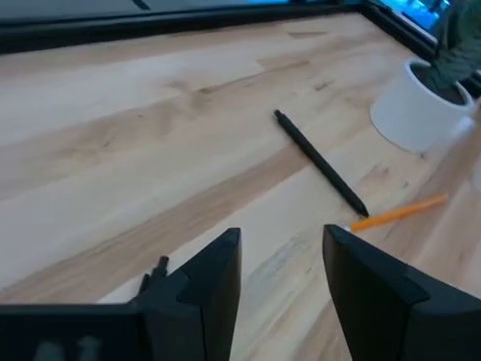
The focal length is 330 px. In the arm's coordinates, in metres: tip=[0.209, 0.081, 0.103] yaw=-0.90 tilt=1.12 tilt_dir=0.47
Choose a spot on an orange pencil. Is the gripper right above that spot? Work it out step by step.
Orange pencil: pixel (398, 211)
Going straight down, the gripper lands at: (192, 341)
Gap right in the image ≈ 0.190 m
Gap up in the image ≈ 0.139 m
Image right, in the arm's axes = (cos(yaw), sin(yaw)) = (cos(-0.90), sin(-0.90)) = (0.622, -0.783)
Image up, in the arm's axes = (-sin(yaw), cos(yaw)) = (0.783, 0.622)
Move = gap right × image right + gap up × image up = 0.190 × (0.622, -0.783) + 0.139 × (0.783, 0.622) = (0.227, -0.062) m
Target = tip + move = (0.209, 0.081) + (0.227, -0.062) = (0.436, 0.019) m
Distance to move = √(0.227² + (-0.062)²) = 0.235 m
Lined up (within 0.02 m)? 0.235 ≥ 0.02, so no
